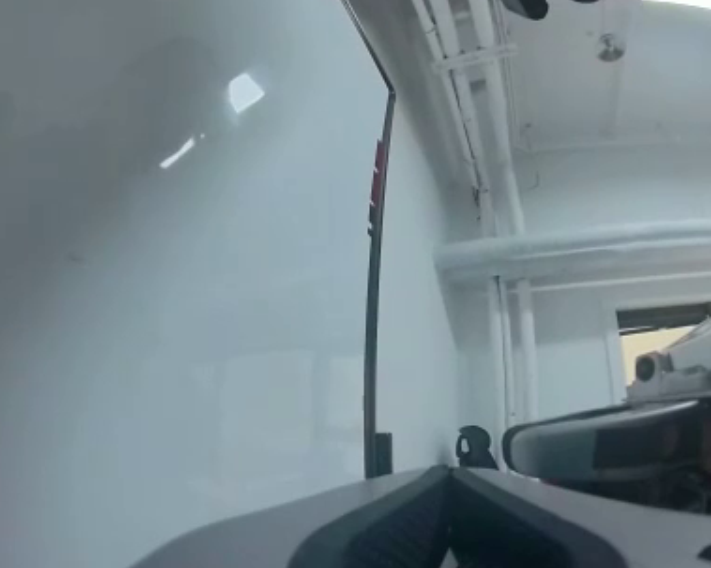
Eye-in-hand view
(1) Not the pixel distance, the real one: how far is the spot at pixel (477, 231) from the spot at pixel (293, 447), in metres? Just the number.
Solution: 2.1
(2) Not the pixel distance, the real one: how far is the spot at pixel (501, 156) from the spot at pixel (295, 169), in metres? Just the number.
Solution: 1.9
(3) Not the pixel distance, the real one: how far is the spot at pixel (398, 197) from the spot at pixel (462, 85), in metres? Just the number.
Solution: 0.8
(4) Tell me the distance from the viewpoint to the spot at pixel (477, 231). (Unit: metres) Just the number.
Solution: 2.0
(5) Does the spot at pixel (293, 447) lie farther from the camera than the spot at pixel (501, 156)? Return a boolean.
Solution: false
(6) I'm trying to tell which is farther from the camera, the spot at pixel (526, 147) or the spot at pixel (398, 197).
Solution: spot at pixel (526, 147)
